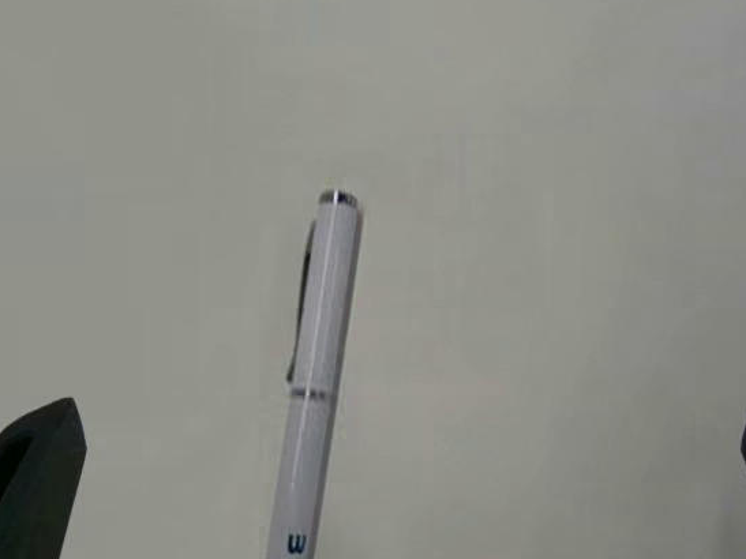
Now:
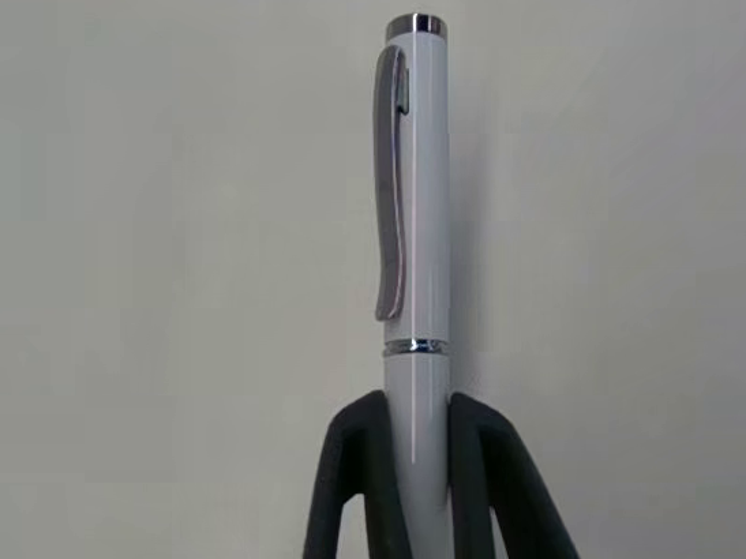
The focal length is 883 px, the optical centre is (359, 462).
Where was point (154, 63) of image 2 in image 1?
[173, 136]
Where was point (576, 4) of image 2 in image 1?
[507, 89]
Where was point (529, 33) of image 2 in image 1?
[470, 112]
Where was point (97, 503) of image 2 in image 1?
[115, 487]
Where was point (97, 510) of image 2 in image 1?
[115, 492]
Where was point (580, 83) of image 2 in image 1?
[509, 152]
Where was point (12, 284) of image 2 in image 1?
[55, 310]
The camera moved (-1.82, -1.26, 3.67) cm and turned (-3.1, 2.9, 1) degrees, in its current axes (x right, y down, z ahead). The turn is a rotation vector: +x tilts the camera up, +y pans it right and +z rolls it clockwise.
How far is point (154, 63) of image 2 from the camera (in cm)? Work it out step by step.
In image 1: (173, 136)
Lens distortion: small
With the camera's turn undone = (173, 136) rotated by (3.1, -2.9, -1) degrees = (115, 80)
Disparity in x = 115 − 154 = -39 px
Pixels from centre = 115 − 359 = -244 px
Depth = (focal length × move right − pixels from centre × move ahead) ÷ disparity = (883 × (-1.82) − (-244) × 3.67) ÷ (-39) = (-1607.06 − (-895.48)) ÷ (-39) = -711.58 ÷ (-39) = 18.2 cm
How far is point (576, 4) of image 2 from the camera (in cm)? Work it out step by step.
In image 1: (507, 89)
Lens distortion: small
With the camera's turn undone = (507, 89) rotated by (3.1, -2.9, -1) degrees = (457, 32)
Disparity in x = 457 − 576 = -119 px
Pixels from centre = 457 − 359 = 98 px
Depth = (focal length × move right − pixels from centre × move ahead) ÷ disparity = (883 × (-1.82) − 98 × 3.67) ÷ (-119) = (-1607.06 − 359.66) ÷ (-119) = -1966.72 ÷ (-119) = 16.5 cm
